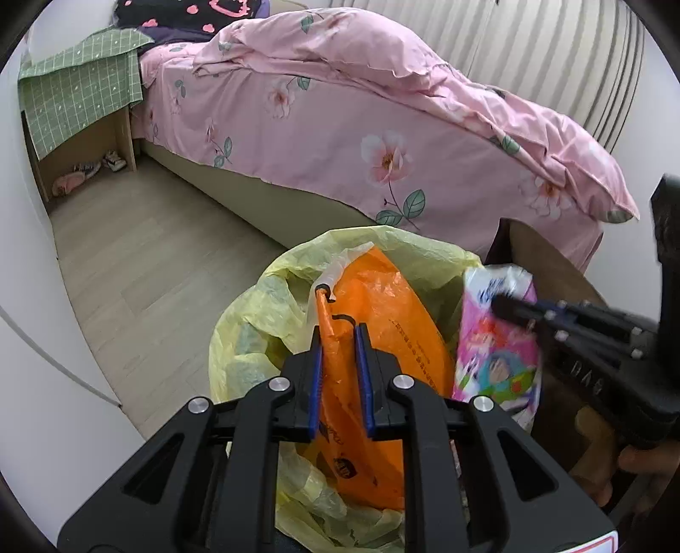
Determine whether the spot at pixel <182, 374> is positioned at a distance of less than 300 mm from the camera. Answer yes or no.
no
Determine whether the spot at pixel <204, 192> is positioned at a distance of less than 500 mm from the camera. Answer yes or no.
no
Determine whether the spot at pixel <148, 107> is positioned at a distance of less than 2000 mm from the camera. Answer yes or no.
yes
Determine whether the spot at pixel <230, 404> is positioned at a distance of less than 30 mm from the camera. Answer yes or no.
no
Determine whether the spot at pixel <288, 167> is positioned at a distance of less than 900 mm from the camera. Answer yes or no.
yes
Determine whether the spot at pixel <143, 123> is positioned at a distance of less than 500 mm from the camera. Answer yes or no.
no
